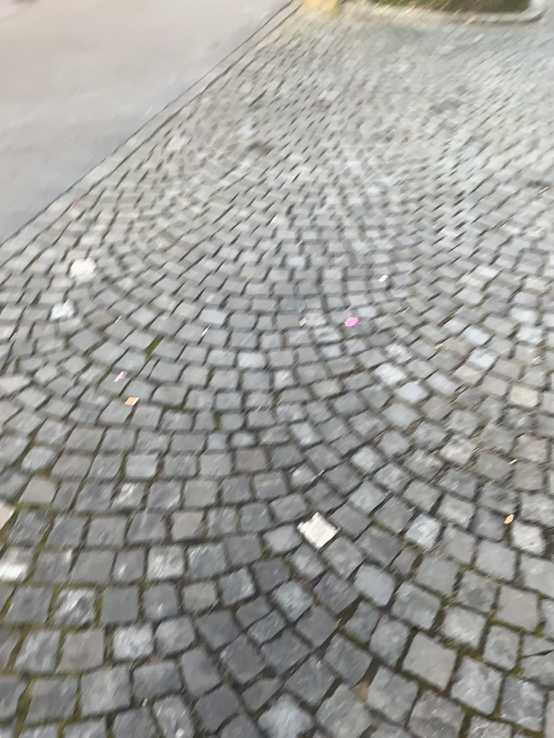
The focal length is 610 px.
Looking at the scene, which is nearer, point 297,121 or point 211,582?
point 211,582

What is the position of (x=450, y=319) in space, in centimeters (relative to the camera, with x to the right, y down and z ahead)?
(61, -14, 214)

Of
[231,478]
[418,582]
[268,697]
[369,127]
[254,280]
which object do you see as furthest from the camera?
[369,127]

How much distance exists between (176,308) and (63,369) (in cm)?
44

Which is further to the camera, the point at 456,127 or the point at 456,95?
the point at 456,95

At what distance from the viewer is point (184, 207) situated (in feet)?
8.77

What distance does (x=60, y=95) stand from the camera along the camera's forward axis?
355cm

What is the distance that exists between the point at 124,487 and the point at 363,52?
3.51 m

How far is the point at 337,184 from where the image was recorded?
9.25 feet

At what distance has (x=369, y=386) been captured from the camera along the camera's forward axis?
193cm

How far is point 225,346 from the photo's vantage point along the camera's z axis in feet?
6.78

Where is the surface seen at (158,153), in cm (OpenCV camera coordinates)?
(-58, -103, 303)

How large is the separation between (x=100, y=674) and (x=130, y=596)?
0.58 feet

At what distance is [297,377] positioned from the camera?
1.96 meters

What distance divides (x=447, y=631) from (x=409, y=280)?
1.32 metres

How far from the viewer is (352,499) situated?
1624mm

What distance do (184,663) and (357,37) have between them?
13.7ft

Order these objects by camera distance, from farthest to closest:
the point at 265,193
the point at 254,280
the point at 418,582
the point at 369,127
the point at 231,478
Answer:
1. the point at 369,127
2. the point at 265,193
3. the point at 254,280
4. the point at 231,478
5. the point at 418,582

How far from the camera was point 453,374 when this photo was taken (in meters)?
1.95

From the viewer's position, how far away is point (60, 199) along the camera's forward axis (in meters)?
2.75

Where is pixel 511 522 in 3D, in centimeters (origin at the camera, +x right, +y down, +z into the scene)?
(60, 41, 156)

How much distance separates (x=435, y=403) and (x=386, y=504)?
0.41 meters

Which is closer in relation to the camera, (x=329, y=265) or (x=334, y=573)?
(x=334, y=573)
